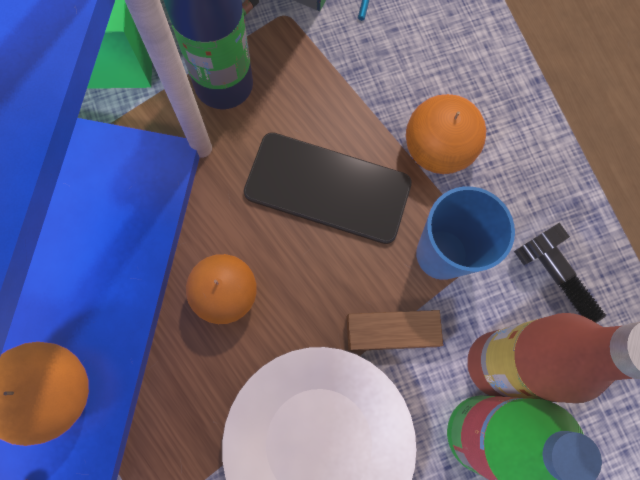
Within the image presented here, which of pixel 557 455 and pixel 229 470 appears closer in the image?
pixel 557 455

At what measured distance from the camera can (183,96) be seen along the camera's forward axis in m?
0.438

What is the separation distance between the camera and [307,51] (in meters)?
0.585

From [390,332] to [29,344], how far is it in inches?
11.55

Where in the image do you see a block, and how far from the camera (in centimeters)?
(394,330), 49.8 centimeters

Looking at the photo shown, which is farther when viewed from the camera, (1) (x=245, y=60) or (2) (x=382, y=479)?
(1) (x=245, y=60)

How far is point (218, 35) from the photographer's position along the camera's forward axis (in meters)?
0.450

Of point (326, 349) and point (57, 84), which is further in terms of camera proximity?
point (326, 349)

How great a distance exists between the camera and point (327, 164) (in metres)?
0.546

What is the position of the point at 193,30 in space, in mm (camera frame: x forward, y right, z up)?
(440, -99, 164)

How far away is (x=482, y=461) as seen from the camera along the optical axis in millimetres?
408

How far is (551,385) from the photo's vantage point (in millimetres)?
366

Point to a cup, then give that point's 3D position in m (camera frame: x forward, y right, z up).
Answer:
[465,234], at (0.523, 0.135, 0.005)

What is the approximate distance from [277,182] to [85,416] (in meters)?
0.265

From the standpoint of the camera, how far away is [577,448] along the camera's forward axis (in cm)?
33.4

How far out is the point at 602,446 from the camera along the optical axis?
1.639 feet

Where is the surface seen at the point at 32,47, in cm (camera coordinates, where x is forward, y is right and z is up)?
(27.5, -14.1, 9.4)

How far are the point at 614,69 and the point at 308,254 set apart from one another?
1.217 metres

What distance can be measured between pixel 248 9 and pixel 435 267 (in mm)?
332
